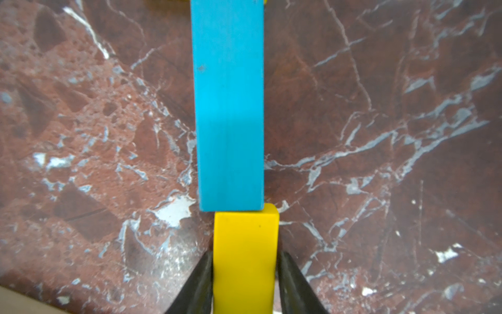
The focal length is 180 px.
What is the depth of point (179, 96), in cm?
8.8
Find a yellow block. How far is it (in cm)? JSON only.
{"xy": [244, 253], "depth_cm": 8.0}
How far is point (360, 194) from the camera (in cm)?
9.7
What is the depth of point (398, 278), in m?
0.10
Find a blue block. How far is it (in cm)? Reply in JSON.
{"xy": [227, 22], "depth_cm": 7.1}
